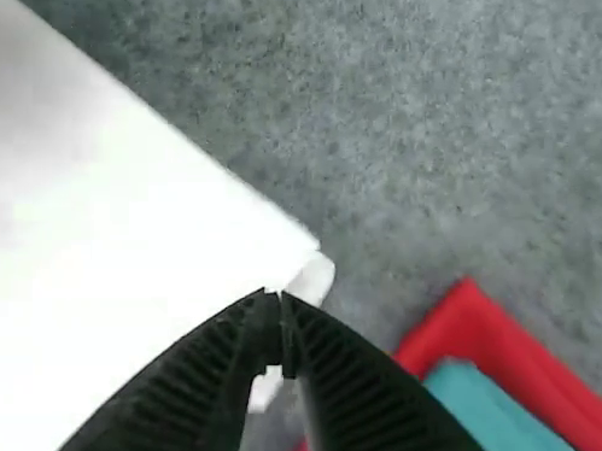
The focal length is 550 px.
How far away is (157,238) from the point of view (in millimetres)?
174

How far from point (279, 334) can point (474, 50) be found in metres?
0.120

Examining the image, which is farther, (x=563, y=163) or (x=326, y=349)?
(x=563, y=163)

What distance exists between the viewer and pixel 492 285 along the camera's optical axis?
203 millimetres

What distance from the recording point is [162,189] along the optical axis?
0.172 meters

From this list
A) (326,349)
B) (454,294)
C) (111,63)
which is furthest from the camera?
(454,294)

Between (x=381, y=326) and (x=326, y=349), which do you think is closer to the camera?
(x=326, y=349)

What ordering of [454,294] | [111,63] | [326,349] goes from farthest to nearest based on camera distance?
[454,294] > [111,63] > [326,349]

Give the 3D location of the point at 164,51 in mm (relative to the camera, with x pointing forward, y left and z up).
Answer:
(165, 41, 52)

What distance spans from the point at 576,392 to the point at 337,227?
4.44 inches

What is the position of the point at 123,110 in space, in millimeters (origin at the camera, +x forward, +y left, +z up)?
(165, 53, 34)

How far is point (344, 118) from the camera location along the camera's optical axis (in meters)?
0.180

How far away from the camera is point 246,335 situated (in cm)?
11.4

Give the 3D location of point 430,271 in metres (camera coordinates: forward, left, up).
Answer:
(0.197, -0.047, -0.017)

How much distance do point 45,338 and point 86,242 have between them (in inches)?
1.32

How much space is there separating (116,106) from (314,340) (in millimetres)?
97

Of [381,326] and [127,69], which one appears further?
[381,326]

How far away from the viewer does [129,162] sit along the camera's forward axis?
169mm

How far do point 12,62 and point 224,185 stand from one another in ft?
0.225

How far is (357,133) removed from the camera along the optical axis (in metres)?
0.182

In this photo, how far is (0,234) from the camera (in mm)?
167

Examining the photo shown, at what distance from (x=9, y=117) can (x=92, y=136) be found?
0.023m

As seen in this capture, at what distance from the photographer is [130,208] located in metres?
0.171
